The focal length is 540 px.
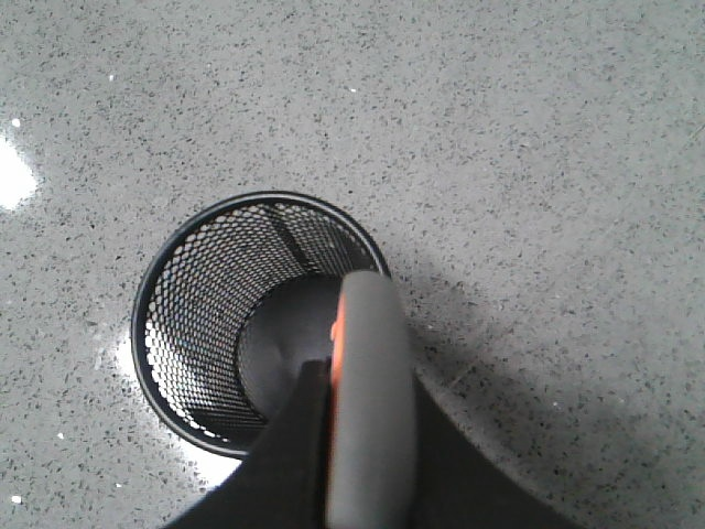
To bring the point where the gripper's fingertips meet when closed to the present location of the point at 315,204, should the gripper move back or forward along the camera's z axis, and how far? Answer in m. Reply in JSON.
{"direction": "forward", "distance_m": 0.073}

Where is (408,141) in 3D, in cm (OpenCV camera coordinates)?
(2.9, -6.2, 30.0)

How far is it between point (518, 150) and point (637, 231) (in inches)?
2.83

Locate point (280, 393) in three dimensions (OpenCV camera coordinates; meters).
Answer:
(-0.036, 0.066, 0.253)

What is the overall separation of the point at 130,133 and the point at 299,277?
141 mm

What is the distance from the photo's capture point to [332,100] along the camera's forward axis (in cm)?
31.4

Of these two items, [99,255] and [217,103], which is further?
[217,103]

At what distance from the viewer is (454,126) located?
0.984ft

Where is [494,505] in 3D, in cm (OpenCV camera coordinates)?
(1.6, 3.0, 6.4)

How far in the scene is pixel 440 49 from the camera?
1.040 feet

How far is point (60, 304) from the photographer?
0.953 ft

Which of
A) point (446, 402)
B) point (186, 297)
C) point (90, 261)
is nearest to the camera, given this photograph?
point (186, 297)

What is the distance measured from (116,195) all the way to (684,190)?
304mm

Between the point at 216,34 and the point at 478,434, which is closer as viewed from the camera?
the point at 478,434

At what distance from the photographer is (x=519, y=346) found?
0.26m

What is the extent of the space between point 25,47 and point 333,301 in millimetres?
268

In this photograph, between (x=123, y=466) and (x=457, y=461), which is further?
(x=123, y=466)

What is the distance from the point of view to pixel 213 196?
0.30m

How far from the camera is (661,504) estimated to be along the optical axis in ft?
0.76

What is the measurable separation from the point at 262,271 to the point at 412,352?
8.2 centimetres

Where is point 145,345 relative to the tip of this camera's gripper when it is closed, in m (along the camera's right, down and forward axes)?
(-0.072, -0.001, 0.065)

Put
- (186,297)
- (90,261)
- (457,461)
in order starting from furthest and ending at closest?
1. (90,261)
2. (186,297)
3. (457,461)

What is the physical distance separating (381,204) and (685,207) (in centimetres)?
15.2

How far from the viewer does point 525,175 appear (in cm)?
28.6

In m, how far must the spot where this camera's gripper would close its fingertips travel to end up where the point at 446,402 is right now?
0.15

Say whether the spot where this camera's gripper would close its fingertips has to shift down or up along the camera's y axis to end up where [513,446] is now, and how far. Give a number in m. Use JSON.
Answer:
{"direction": "down", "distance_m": 0.056}

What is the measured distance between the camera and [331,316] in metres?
0.26
